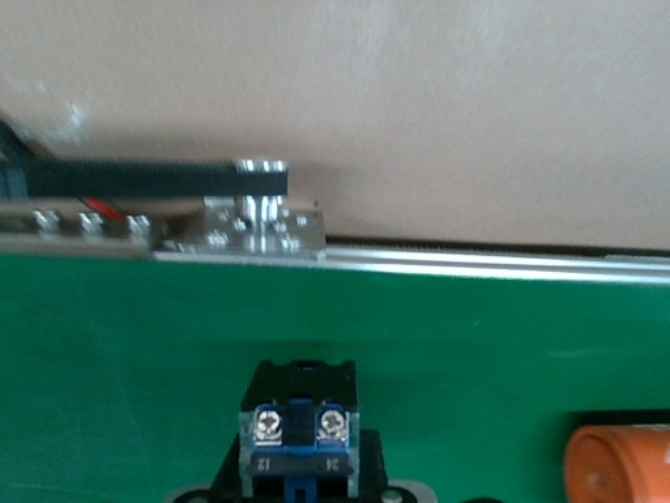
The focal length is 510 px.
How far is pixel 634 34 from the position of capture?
8.40 inches

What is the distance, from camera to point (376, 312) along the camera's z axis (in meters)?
0.171

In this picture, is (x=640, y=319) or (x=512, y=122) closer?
(x=640, y=319)

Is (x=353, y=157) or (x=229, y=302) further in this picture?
(x=353, y=157)

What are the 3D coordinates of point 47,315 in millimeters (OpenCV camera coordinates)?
(-94, 21, 164)

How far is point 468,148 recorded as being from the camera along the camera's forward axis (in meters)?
0.224

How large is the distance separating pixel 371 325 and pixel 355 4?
12.8 centimetres

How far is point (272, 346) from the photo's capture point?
0.172 m

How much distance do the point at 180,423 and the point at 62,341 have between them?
0.161ft

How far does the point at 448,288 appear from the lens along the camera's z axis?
0.556 feet

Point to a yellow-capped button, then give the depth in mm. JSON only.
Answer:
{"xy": [299, 454], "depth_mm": 116}

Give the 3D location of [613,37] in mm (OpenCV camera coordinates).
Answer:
(117, -90, 213)

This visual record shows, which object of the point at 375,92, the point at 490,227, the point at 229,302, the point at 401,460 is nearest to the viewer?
the point at 229,302

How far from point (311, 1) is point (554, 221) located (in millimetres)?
145

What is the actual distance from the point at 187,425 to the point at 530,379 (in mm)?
125

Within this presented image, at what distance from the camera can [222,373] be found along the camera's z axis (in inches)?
6.85

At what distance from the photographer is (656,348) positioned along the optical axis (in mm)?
181

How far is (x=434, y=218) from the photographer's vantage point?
233 millimetres
